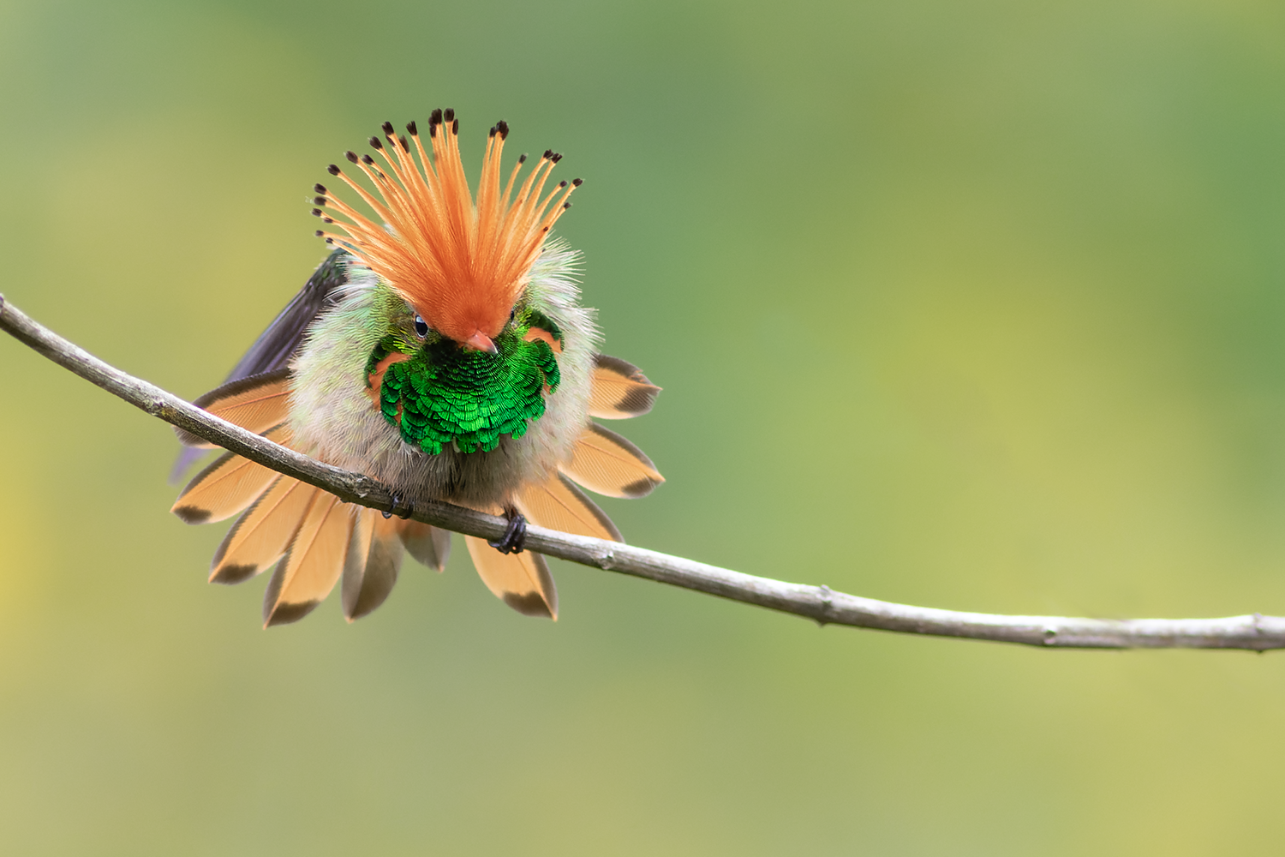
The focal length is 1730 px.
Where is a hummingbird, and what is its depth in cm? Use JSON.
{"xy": [423, 387], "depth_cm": 17.1}
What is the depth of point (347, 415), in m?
0.18
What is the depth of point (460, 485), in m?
0.18
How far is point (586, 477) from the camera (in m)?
0.19
